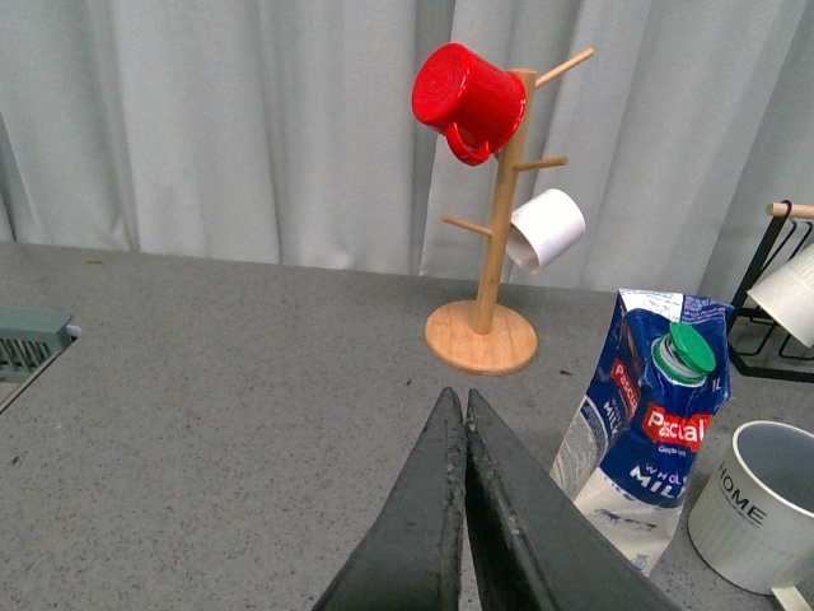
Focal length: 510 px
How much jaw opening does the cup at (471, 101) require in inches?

3.6

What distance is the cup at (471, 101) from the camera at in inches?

15.4

